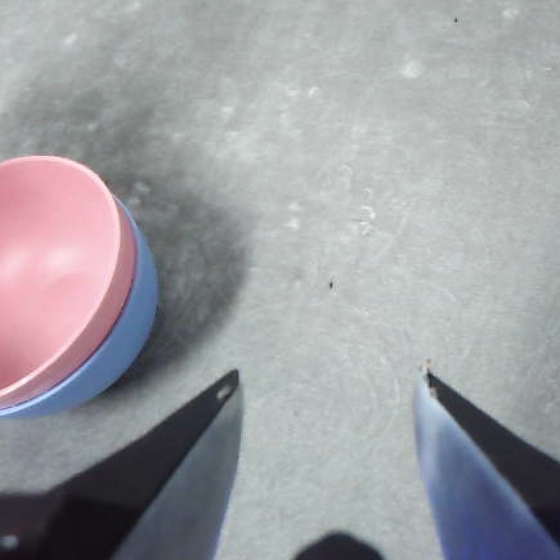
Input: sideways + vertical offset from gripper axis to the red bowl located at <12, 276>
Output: 20.7 centimetres left, 6.8 centimetres down
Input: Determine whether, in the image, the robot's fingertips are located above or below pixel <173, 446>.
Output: above
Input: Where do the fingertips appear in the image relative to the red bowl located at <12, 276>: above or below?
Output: below
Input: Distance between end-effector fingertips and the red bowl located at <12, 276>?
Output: 32.4 centimetres
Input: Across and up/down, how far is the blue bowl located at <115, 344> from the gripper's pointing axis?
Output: 10.8 centimetres left, 6.9 centimetres down
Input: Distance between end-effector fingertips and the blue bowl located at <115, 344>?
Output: 19.6 centimetres
